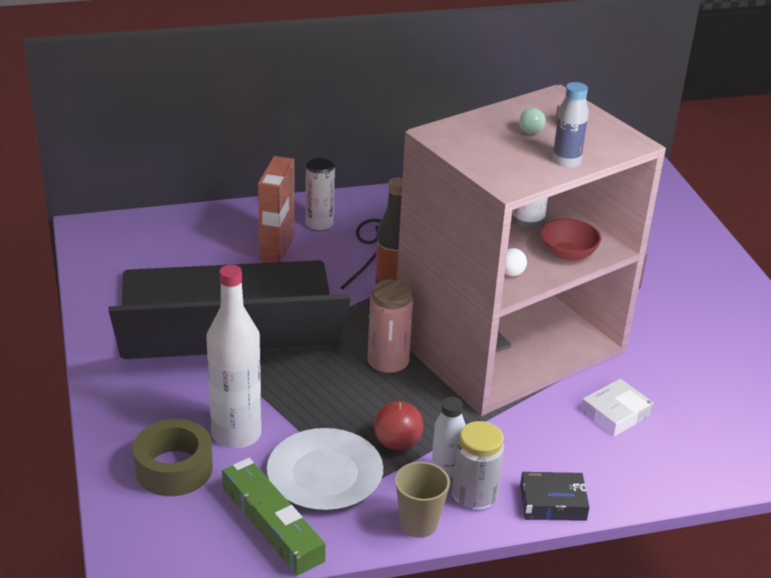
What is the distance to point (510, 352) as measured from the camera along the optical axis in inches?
83.50

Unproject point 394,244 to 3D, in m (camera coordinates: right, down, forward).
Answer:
(0.015, -0.075, 2.166)

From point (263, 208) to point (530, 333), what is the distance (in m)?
0.518

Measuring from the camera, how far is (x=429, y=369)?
2098 mm

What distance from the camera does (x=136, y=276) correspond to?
2.254m

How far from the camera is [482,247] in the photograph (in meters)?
1.861

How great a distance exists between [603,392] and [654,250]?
481mm

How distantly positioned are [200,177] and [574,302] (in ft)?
2.504

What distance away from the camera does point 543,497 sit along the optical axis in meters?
1.833

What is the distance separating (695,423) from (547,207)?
0.428 metres

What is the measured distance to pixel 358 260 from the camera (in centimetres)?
234.8

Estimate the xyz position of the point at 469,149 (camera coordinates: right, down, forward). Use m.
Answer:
(0.125, -0.208, 1.901)

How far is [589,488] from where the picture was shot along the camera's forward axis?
1892mm

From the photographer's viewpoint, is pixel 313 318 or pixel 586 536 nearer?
pixel 586 536

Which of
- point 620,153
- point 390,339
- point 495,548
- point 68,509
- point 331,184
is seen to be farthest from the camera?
point 68,509

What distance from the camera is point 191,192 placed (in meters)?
2.471

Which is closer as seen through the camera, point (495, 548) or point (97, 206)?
point (495, 548)
